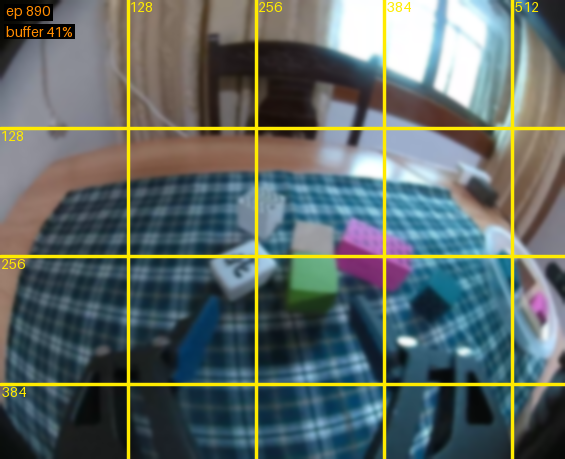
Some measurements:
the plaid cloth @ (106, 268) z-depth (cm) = 14.2
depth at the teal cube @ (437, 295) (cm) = 13.1
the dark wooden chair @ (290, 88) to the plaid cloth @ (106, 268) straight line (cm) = 50.0
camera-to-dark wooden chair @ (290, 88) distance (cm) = 42.1
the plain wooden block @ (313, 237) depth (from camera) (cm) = 15.7
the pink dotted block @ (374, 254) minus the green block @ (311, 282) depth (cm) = 2.0
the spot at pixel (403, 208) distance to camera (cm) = 25.4
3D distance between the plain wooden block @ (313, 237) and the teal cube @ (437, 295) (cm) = 10.8
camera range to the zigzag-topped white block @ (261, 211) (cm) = 17.0
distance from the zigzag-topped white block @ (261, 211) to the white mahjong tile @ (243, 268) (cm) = 5.0
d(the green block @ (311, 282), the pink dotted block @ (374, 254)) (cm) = 5.6
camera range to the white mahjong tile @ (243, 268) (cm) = 14.3
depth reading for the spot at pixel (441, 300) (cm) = 12.9
